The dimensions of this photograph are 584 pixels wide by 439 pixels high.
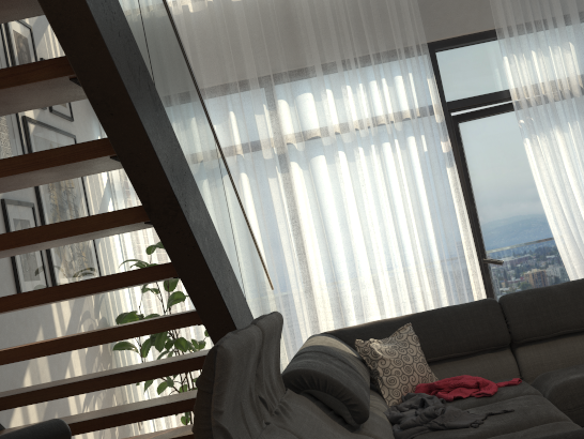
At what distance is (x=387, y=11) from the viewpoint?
657cm

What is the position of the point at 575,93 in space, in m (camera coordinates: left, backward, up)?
(-1.93, -6.30, 0.85)

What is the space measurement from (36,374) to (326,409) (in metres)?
1.90

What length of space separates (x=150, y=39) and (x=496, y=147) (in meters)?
4.23

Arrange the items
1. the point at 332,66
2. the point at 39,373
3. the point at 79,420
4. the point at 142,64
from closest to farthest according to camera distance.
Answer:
the point at 142,64 → the point at 79,420 → the point at 39,373 → the point at 332,66

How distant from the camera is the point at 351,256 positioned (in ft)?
21.1

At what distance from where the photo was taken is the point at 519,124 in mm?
6372

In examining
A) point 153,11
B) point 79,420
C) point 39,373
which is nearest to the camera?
point 153,11

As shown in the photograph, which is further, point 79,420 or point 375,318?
point 375,318

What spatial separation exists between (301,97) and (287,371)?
3458 mm

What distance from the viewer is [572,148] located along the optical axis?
627 cm

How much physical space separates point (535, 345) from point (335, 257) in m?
2.09

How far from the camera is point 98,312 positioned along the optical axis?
5.93 meters

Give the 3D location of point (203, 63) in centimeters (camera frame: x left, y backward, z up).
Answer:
(60, -650, 106)

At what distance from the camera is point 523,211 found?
675 centimetres

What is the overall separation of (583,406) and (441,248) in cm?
253

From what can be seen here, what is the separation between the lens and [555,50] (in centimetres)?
633

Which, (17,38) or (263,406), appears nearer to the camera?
(263,406)

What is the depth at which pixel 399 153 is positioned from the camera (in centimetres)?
655

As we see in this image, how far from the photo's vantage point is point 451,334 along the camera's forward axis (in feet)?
15.5

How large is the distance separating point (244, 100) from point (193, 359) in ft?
10.9

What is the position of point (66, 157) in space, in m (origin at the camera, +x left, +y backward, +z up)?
(0.61, -2.62, 0.17)

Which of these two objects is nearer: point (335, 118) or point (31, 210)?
point (31, 210)
